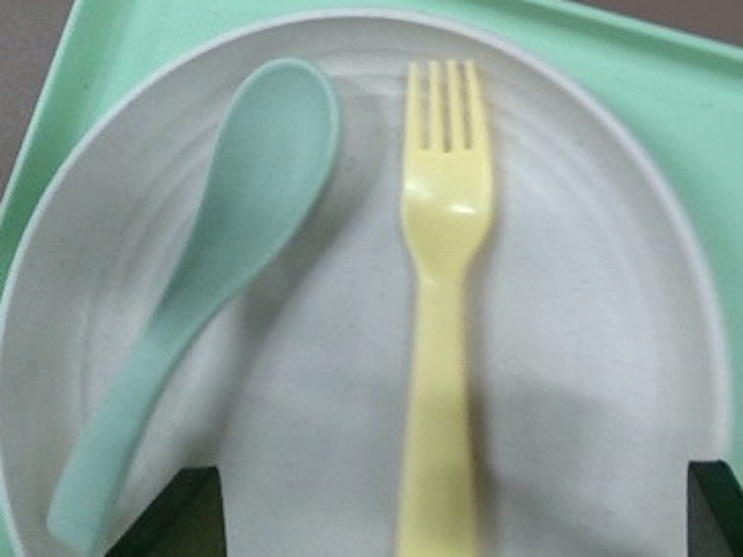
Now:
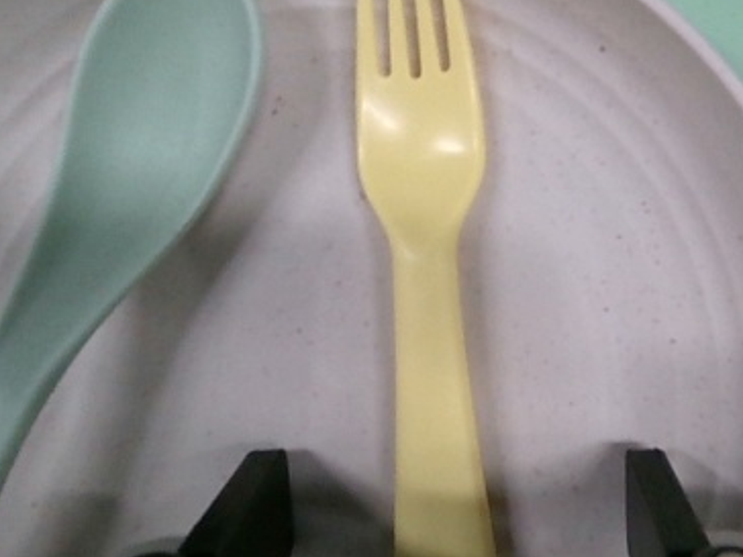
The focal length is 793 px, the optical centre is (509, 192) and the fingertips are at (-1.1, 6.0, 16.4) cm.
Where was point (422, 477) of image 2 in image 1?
[424, 438]
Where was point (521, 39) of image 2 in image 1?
[524, 130]
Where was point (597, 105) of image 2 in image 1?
[575, 182]
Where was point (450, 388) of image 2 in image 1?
[451, 379]
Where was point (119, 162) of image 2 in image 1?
[240, 197]
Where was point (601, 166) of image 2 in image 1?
[576, 227]
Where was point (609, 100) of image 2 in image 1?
[584, 180]
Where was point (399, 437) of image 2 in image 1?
[411, 410]
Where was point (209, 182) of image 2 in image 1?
[297, 218]
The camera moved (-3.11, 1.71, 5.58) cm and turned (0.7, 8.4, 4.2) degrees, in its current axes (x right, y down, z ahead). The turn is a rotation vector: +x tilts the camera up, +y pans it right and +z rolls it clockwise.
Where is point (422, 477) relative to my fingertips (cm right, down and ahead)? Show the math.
In image 1: (424, 438)
Lens distortion: small
With the camera's turn undone = (424, 438) rotated by (-0.7, -8.4, -4.2) degrees = (323, 465)
Disparity in x = 323 - 422 = -99 px
Pixels from centre = 323 - 509 = -186 px
Depth = (focal length × move right - pixels from centre × move ahead) / disparity = (793 × (-3.11) - (-186) × 5.58) / (-99) = (-2466.23 - (-1037.88)) / (-99) = -1428.35 / (-99) = 14.4 cm
Right of the camera = (x - centre x) × depth / focal length = (422 - 509) × 14.4 / 793 = -1.6 cm
Down from the camera = (y - centre y) × depth / focal length = (477 - 192) × 14.4 / 793 = 5.2 cm
From the fingertips = (right, down, depth) - fingertips = (-1.6, 5.2, 14.4) - (-1.1, 6.0, 16.4) = (-0.5, -0.8, -2.0) cm
Between the fingers? maybe
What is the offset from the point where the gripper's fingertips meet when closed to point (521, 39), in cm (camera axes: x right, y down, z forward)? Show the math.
In image 1: (524, 130)
Lens distortion: small
With the camera's turn undone = (524, 130) rotated by (-0.7, -8.4, -4.2) degrees = (403, 143)
Disparity in x = 403 - 521 = -118 px
Pixels from centre = 403 - 509 = -106 px
Depth = (focal length × move right - pixels from centre × move ahead) / disparity = (793 × (-3.11) - (-106) × 5.58) / (-118) = (-2466.23 - (-591.48)) / (-118) = -1874.75 / (-118) = 15.9 cm
Right of the camera = (x - centre x) × depth / focal length = (521 - 509) × 15.9 / 793 = 0.2 cm
Down from the camera = (y - centre y) × depth / focal length = (39 - 192) × 15.9 / 793 = -3.1 cm
From the fingertips = (right, down, depth) - fingertips = (0.2, -3.1, 15.9) - (-1.1, 6.0, 16.4) = (1.3, -9.1, -0.5) cm
Between the fingers? no
